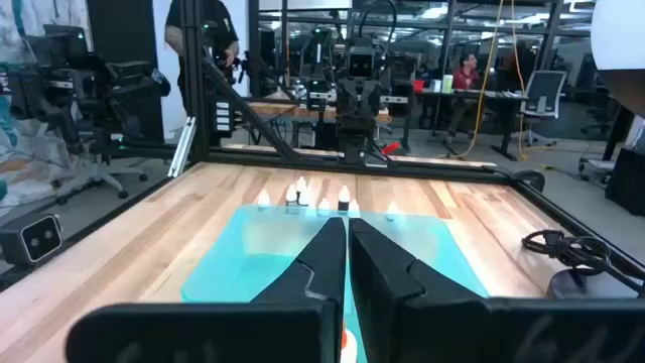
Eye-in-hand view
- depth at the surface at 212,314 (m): 0.03
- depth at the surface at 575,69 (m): 4.45
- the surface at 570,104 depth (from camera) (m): 4.60
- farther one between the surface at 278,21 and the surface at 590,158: surface at 278,21
